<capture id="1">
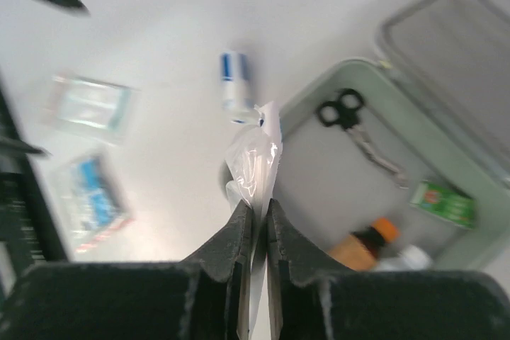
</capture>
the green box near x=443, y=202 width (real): 3.6 cm
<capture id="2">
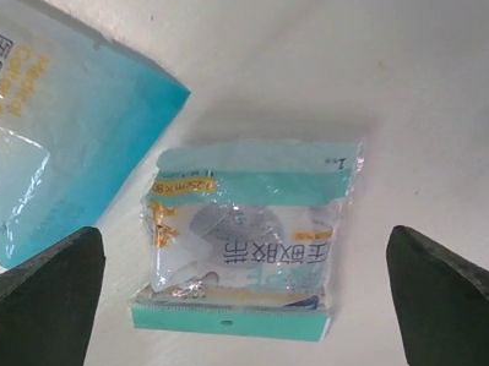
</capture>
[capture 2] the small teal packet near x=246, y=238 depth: 17.4 cm
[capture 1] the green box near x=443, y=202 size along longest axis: 7.0 cm
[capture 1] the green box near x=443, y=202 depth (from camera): 35.1 cm
